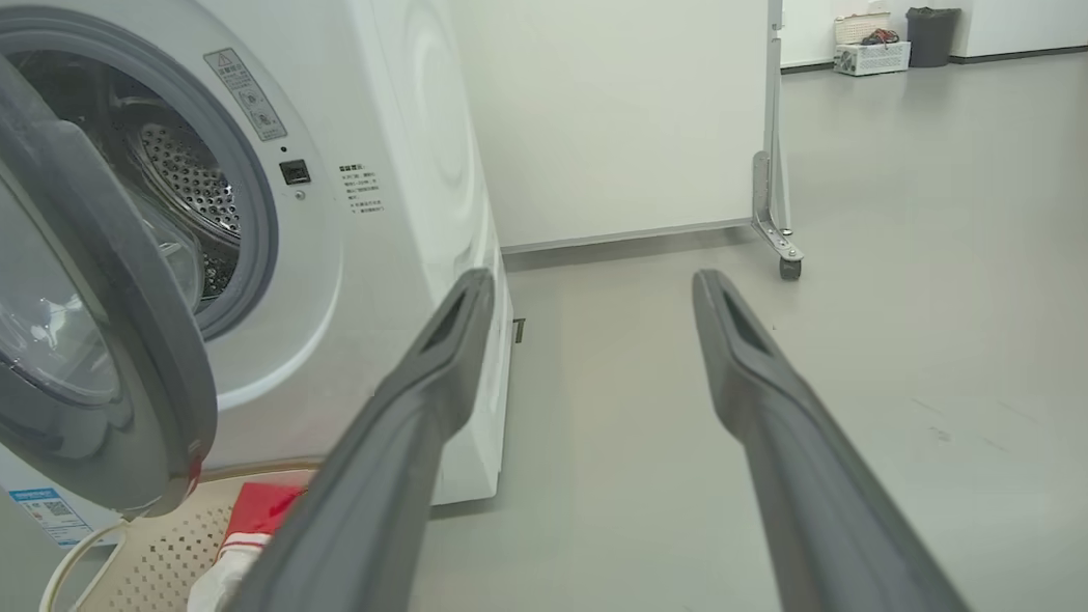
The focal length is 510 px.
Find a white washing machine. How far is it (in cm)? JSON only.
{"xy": [206, 1], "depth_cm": 39.0}
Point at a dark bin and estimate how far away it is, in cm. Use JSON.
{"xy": [930, 22], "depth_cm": 298.4}
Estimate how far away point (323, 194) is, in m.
0.487
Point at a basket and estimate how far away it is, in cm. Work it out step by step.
Pixel: (852, 27)
Endpoints: (834, 31), (885, 27)
Size in the image = √((885 − 834)² + (31 − 27)²) = 51 px
Actual size ≈ 33.0 cm
Distance from the camera = focal length × actual size ÷ size in the image = 510 × 33.0 ÷ 51 = 330.0 cm
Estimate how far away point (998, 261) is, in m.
1.016
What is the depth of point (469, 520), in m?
0.690
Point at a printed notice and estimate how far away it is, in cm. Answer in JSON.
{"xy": [225, 63], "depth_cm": 42.4}
